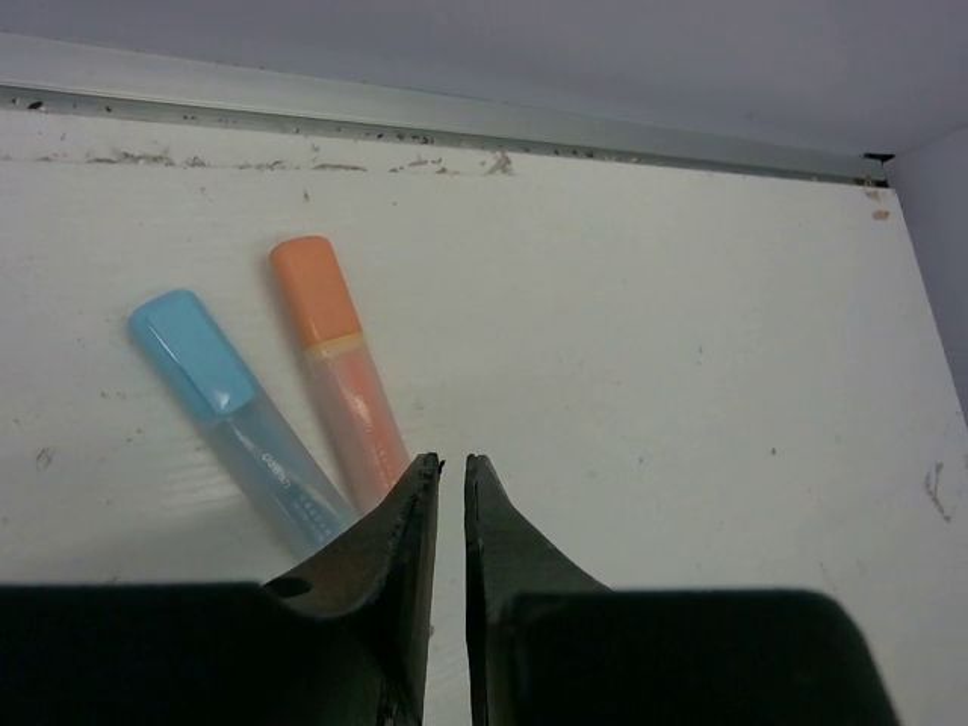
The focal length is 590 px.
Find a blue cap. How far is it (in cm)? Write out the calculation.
Location: (173, 325)
Opposite edges: (152, 299), (234, 412)
Span in pixels = √((234 - 152)² + (412 - 299)²) = 140 px
Physical span ≈ 4.5 cm
Distance = focal length × physical span / span in pixels = 590 × 4.5 / 140 = 19.0 cm
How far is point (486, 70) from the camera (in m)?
0.280
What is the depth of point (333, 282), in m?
0.219
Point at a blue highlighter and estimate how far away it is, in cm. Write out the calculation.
Location: (244, 427)
Opposite edges: (209, 443), (269, 399)
Span in pixels = √((269 - 209)² + (443 - 399)²) = 74 px
Physical span ≈ 2.4 cm
Distance = focal length × physical span / span in pixels = 590 × 2.4 / 74 = 19.1 cm
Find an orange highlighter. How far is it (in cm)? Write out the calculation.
Location: (354, 407)
Opposite edges: (312, 382), (372, 361)
Span in pixels = √((372 - 312)² + (382 - 361)²) = 64 px
Physical span ≈ 2.3 cm
Distance = focal length × physical span / span in pixels = 590 × 2.3 / 64 = 21.2 cm
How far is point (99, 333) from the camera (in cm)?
19.1
